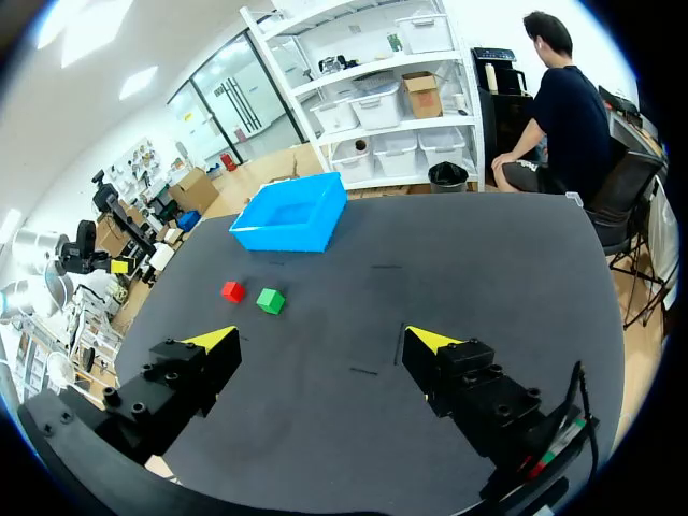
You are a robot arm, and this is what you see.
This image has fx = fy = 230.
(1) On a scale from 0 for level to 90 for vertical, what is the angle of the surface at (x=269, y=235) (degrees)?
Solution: 85
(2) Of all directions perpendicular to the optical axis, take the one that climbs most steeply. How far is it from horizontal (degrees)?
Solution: 45
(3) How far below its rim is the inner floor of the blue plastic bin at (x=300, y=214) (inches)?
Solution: 2.8
